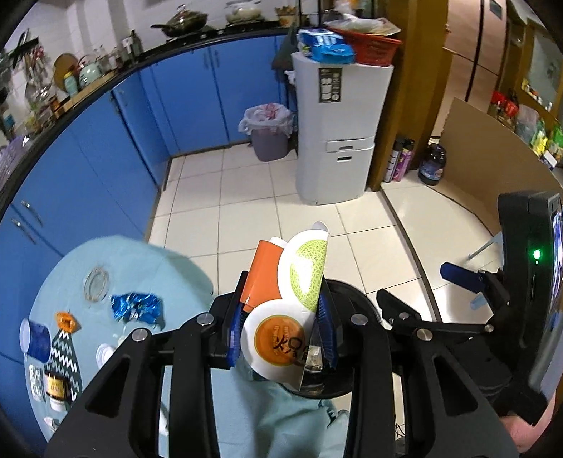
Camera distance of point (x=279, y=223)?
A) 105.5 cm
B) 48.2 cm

A)

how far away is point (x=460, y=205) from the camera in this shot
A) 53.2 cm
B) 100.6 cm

B)

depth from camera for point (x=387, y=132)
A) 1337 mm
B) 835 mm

B)

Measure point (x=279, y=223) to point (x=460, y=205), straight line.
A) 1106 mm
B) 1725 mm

A)

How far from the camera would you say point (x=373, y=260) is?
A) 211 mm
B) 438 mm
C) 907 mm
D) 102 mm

C)

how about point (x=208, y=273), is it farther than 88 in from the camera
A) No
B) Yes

A)

